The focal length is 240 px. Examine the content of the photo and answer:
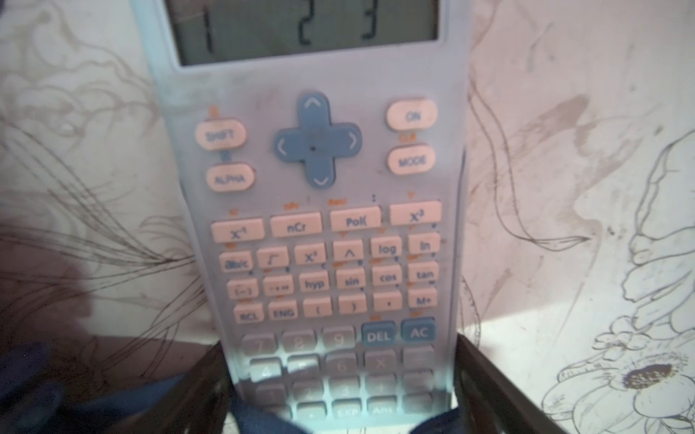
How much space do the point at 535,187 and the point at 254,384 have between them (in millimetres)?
117

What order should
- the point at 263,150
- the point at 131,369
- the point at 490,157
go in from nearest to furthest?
the point at 263,150, the point at 490,157, the point at 131,369

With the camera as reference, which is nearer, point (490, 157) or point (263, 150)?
point (263, 150)

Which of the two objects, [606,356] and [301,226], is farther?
[606,356]

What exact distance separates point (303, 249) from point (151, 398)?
0.284ft

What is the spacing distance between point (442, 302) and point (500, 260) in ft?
0.11

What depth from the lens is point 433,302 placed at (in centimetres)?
7.7

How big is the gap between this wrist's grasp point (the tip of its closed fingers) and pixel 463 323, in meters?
0.05

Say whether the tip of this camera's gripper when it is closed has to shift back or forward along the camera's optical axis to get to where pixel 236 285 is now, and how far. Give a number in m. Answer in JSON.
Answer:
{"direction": "back", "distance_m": 0.021}

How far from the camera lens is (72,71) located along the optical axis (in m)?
0.07

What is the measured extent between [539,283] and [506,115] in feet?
0.21

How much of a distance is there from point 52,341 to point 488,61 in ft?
0.60

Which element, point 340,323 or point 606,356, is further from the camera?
point 606,356

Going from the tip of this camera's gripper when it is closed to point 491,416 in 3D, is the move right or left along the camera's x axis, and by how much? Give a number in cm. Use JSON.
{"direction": "right", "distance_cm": 4.4}

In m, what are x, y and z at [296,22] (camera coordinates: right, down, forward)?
(-0.010, -0.040, 0.056)

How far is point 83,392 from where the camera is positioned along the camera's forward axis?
0.342 ft

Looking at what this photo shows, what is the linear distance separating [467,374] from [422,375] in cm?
1.4

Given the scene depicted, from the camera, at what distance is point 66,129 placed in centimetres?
7.3

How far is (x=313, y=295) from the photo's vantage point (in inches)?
2.95

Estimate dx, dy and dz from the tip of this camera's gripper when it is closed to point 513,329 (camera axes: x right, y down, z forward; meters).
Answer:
(0.075, -0.003, 0.010)

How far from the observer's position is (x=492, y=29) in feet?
0.23

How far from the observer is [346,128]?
6.0 cm

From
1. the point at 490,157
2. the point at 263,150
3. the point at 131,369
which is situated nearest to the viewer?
the point at 263,150

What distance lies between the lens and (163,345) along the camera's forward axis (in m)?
0.10

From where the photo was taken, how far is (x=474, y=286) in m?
0.10

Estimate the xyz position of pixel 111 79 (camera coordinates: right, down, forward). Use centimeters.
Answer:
(-6.5, -3.5, 7.0)

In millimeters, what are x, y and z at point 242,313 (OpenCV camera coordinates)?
(-31, 30, 76)
